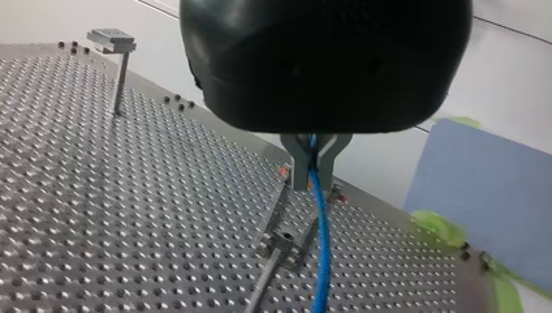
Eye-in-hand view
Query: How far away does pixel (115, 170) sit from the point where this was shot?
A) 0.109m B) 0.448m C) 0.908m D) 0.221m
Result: B
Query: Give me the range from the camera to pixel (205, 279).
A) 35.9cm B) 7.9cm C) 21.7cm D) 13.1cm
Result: A
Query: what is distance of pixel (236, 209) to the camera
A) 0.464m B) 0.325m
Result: A
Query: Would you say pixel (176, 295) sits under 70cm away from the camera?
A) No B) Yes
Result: B
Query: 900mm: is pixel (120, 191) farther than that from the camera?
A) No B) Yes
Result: A
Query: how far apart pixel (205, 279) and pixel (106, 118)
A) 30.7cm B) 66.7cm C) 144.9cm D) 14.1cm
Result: A
